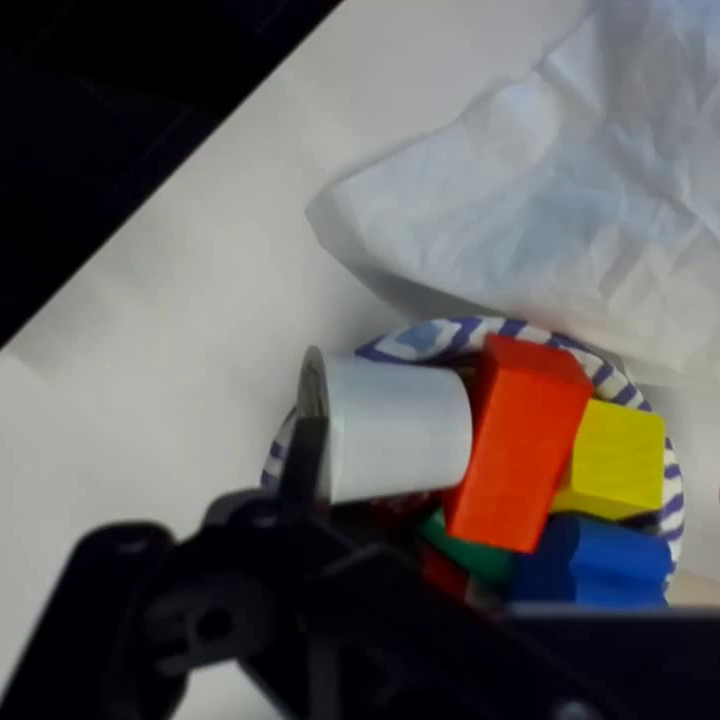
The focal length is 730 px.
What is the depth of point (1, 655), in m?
0.314
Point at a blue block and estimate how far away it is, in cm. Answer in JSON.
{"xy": [612, 564], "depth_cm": 22.3}
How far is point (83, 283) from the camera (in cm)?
27.3
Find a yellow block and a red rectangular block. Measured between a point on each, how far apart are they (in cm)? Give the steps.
Yellow block: at (617, 454), depth ≈ 22.4 cm
Red rectangular block: at (521, 445), depth ≈ 21.2 cm
Difference in the image plane ≈ 3.2 cm
Depth difference = 22.4 - 21.2 = 1.2 cm
Total distance = sqrt(difference in the image plane^2 + depth difference^2) = sqrt(3.2^2 + 1.2^2) = 3.4 cm
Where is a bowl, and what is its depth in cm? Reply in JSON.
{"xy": [432, 341], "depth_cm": 22.4}
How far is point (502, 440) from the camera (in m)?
0.210
